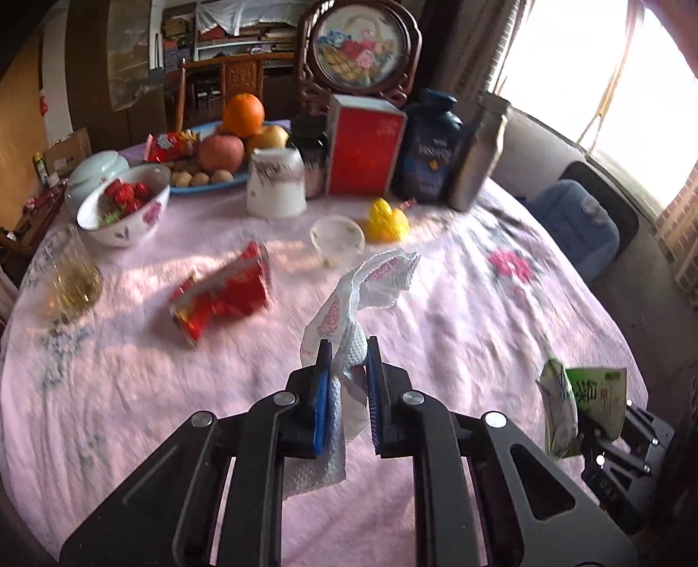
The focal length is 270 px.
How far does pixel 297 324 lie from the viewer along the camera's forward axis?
24.3 cm

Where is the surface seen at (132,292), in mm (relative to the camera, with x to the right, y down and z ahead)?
(-241, 15, 226)

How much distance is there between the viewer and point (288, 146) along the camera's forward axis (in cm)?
32.3

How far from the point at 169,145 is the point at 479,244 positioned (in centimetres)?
55.6

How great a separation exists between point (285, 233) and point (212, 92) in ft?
13.730

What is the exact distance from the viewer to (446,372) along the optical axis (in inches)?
9.09

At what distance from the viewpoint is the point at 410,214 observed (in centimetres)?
38.4

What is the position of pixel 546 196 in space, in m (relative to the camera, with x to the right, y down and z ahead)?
(0.818, -0.343, 0.862)

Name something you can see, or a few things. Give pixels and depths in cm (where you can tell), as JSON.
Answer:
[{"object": "yellow toy", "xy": [386, 220], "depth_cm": 31.9}, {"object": "crumpled white paper towel", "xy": [349, 300], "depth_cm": 13.1}, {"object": "red box", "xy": [364, 148], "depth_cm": 33.9}, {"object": "fruit plate", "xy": [217, 183], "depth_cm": 34.9}, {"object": "pink tablecloth", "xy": [130, 392]}, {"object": "glass", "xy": [70, 274]}]

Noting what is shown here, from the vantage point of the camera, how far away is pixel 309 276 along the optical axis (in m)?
0.282

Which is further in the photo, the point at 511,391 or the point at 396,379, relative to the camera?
the point at 511,391

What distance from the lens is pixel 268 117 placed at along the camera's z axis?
3.480 ft

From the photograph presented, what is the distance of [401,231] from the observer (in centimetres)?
32.6

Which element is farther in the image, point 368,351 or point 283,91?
point 283,91

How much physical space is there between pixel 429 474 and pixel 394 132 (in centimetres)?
37.6

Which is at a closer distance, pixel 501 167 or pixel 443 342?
pixel 443 342

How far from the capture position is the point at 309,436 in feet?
0.217

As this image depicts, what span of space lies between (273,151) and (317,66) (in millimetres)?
263
